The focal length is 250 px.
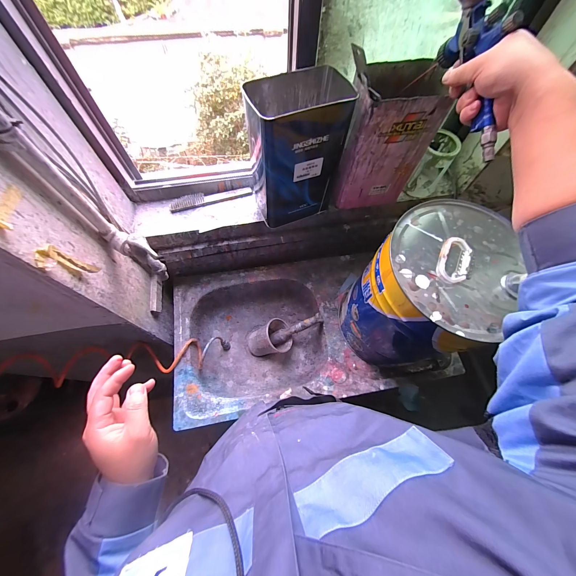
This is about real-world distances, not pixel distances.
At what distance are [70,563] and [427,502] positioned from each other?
34.9 cm

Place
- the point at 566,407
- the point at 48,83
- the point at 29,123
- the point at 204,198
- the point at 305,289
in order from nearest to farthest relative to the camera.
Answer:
the point at 566,407 < the point at 29,123 < the point at 48,83 < the point at 204,198 < the point at 305,289

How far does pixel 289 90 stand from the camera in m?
0.450

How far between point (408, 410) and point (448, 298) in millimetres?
1113

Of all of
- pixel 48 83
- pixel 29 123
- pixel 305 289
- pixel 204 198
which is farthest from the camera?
pixel 305 289

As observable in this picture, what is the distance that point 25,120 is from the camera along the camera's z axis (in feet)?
0.998

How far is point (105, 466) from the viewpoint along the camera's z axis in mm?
263

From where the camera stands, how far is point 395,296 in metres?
0.405

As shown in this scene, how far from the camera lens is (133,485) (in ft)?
0.905

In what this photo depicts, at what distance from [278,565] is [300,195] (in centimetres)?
53.2

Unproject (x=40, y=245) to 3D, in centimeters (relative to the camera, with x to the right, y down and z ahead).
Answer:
(-31.7, -5.5, 32.4)

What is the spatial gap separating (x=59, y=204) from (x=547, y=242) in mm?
606

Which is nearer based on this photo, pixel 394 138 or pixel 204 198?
pixel 394 138

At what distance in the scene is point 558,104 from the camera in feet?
0.799

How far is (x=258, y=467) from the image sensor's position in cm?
26.9

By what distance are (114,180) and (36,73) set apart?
188mm

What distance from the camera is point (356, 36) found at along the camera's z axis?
42.6 cm

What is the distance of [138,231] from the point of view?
0.581 meters

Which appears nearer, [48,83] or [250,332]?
[48,83]

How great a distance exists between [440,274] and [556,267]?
0.515 ft

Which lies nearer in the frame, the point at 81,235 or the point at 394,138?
the point at 81,235

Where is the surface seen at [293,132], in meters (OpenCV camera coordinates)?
(0.009, -0.253, 0.412)

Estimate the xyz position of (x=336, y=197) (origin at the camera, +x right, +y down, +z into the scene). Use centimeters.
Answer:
(11.5, -21.7, 60.6)
